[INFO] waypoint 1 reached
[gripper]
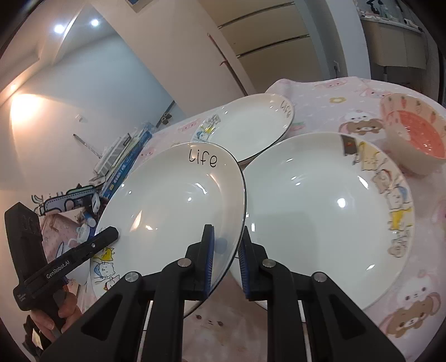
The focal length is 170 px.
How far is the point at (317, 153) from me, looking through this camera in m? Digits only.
0.186

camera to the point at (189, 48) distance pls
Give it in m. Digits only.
1.188

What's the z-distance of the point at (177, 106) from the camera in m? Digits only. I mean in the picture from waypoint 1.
3.280

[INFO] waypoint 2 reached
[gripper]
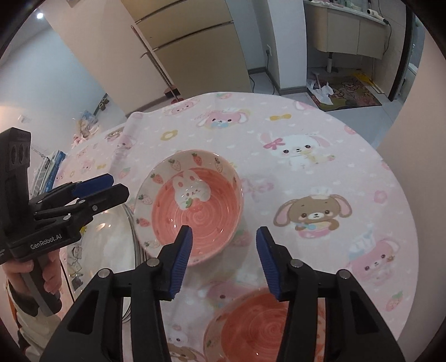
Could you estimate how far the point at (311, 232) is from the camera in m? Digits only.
0.171

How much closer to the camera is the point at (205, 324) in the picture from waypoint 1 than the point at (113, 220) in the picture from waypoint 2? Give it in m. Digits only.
0.092

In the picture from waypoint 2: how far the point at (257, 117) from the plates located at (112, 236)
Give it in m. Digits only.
0.308

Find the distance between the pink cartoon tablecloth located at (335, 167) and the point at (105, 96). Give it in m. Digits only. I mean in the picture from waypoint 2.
3.900

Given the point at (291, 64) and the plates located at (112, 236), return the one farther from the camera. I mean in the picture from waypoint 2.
point at (291, 64)

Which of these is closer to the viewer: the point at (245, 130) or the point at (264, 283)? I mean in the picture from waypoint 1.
point at (264, 283)

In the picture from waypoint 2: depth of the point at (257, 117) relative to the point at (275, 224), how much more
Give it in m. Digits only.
0.073

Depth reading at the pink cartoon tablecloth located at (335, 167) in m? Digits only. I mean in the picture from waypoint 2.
0.191

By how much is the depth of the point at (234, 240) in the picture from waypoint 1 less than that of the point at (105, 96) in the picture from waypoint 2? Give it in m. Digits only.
2.450

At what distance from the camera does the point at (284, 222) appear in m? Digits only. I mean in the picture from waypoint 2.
0.185

